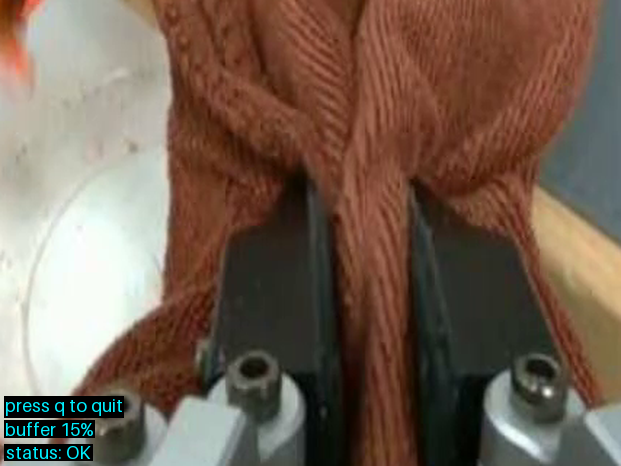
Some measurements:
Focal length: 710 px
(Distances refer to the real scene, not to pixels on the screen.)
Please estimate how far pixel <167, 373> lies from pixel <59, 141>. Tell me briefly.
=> Just about 23.6 cm.
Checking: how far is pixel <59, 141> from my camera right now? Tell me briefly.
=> Roughly 32.8 cm from the viewpoint.
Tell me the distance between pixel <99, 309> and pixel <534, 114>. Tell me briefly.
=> Estimated: 23.5 cm.
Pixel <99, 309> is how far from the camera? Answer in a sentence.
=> Its depth is about 31.7 cm.
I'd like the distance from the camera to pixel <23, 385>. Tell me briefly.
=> Maybe 30.2 cm.
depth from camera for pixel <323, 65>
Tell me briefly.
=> 12.3 cm from the camera.
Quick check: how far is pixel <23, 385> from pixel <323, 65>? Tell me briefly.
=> Around 23.0 cm.
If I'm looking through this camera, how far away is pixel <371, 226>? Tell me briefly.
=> Roughly 11.3 cm from the viewpoint.
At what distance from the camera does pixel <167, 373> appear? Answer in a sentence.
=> The camera is 11.8 cm from pixel <167, 373>.
